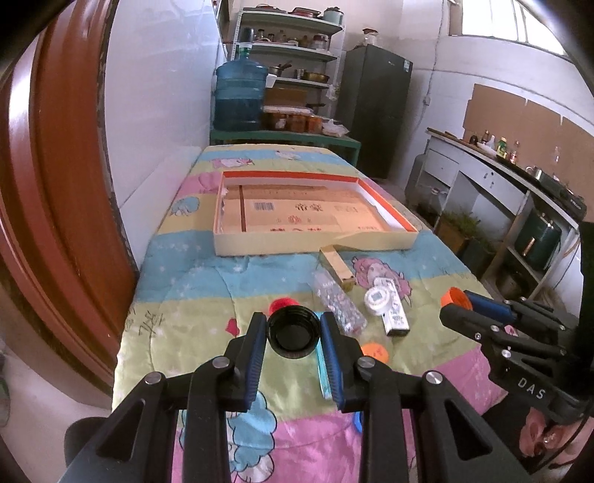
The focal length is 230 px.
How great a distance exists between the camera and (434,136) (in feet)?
3.816

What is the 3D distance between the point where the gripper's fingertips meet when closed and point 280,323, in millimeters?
11

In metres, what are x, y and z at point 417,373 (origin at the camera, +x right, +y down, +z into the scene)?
(0.117, 0.107, 0.174)

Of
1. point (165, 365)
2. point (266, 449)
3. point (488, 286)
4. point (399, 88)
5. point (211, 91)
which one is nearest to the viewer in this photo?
point (266, 449)

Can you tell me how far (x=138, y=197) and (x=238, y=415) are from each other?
0.886 feet

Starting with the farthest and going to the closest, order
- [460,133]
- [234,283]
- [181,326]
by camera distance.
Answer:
1. [460,133]
2. [234,283]
3. [181,326]

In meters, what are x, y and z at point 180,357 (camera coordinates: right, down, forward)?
(-0.095, 0.082, 0.161)

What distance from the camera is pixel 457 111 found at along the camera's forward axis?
131.6 cm

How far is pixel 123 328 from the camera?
18.7 cm

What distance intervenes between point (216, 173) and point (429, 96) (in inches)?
92.88

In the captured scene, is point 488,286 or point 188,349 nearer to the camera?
point 188,349

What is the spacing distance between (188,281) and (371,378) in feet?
0.702

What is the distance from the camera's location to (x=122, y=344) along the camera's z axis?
156mm

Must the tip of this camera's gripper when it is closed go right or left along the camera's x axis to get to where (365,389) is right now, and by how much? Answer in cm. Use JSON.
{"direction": "right", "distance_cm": 2.5}

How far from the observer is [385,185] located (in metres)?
2.264

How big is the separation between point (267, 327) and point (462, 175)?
5.105 feet

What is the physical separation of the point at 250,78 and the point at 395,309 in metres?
1.147

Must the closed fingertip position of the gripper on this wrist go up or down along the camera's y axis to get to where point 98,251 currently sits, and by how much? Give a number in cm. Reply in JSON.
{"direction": "up", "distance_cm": 4.3}

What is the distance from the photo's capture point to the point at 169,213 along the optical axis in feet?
1.092

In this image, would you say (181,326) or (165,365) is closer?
(165,365)

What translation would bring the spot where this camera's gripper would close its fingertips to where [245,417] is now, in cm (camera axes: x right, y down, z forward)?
(-3.5, 8.0, 0.4)

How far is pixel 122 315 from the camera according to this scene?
190mm

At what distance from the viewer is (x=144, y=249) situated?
25.6 centimetres

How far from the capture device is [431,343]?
7.92 inches

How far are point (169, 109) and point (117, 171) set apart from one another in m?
0.231

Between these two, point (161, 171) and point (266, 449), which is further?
point (161, 171)

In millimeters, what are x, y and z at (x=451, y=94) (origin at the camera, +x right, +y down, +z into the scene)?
(1446, -1519, 1286)
